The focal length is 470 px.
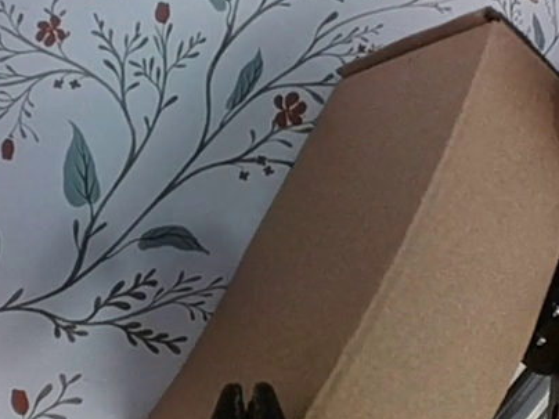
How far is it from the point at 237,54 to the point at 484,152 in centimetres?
11.3

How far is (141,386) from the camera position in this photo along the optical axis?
0.17m

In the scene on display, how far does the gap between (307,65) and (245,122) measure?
3.8 cm

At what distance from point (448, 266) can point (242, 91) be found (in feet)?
0.38

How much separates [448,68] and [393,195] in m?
0.04

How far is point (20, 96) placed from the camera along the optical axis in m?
0.16

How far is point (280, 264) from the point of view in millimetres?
155

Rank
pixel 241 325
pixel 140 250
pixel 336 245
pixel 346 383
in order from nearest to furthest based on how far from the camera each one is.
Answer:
pixel 346 383 → pixel 336 245 → pixel 241 325 → pixel 140 250

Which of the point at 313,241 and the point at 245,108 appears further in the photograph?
the point at 245,108

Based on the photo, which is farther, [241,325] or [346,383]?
[241,325]

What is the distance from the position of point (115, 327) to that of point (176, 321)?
0.079ft

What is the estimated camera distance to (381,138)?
0.465 feet

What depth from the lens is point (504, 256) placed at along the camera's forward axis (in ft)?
0.38

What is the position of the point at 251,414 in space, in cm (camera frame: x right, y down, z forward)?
(-0.5, 3.9, 8.4)

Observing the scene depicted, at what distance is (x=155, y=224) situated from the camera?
17.6 cm

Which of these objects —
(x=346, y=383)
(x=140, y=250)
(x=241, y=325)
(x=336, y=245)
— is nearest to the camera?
(x=346, y=383)

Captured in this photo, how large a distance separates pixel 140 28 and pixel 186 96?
3.4 cm

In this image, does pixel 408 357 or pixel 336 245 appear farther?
pixel 336 245

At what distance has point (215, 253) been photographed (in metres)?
0.18

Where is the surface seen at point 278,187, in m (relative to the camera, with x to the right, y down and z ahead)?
(0.000, -0.009, 0.192)

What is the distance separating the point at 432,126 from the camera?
0.12 metres

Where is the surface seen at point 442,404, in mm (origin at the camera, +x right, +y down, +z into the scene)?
(41, 50, 108)

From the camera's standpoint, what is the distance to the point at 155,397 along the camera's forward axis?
0.18 m
